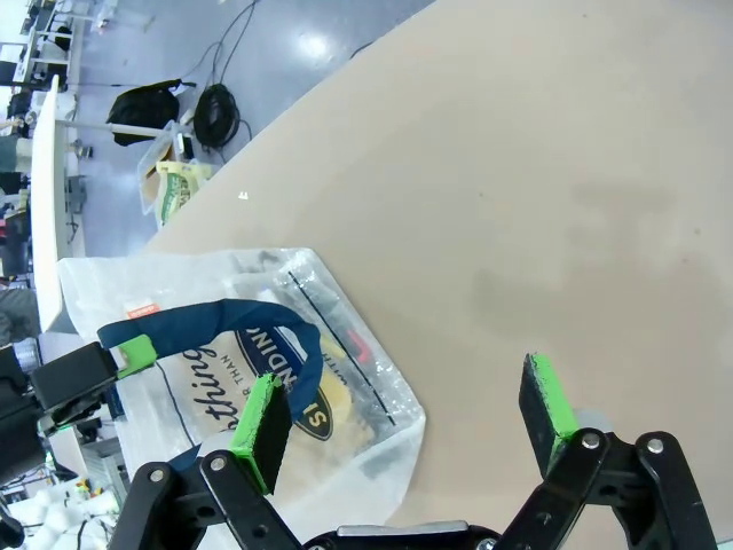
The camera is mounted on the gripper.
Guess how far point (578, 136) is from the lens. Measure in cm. 31.1
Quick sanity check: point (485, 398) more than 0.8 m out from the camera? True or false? false
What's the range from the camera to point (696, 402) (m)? 0.245
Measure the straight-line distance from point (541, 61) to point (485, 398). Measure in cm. 32.5
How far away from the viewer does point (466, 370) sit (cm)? 38.9
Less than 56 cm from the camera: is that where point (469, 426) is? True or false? true
